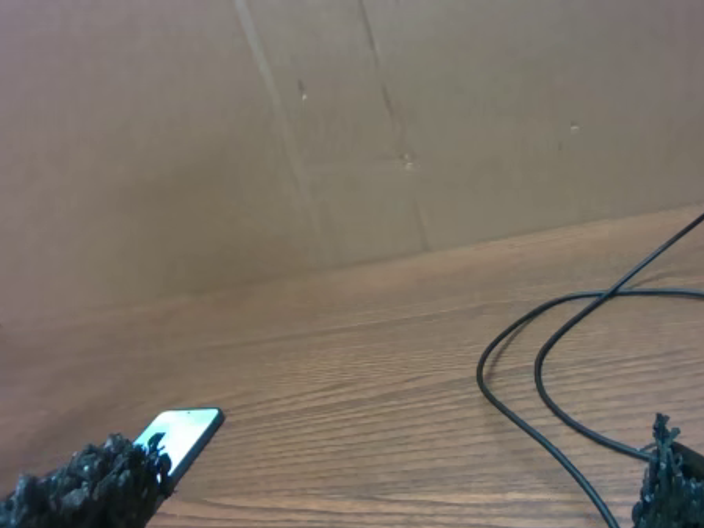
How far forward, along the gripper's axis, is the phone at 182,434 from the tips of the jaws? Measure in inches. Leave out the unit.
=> 10.5
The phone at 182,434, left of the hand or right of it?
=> left
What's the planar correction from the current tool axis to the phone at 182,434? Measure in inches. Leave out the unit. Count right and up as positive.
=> [-7.5, -9.1]
